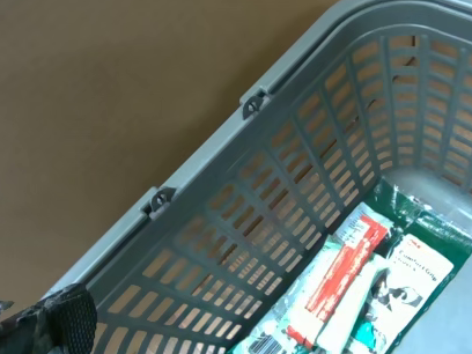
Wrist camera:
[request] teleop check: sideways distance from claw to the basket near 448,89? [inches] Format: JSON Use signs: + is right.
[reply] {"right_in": 5.6}
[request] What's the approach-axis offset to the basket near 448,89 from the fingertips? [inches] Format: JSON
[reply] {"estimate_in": 10.5}
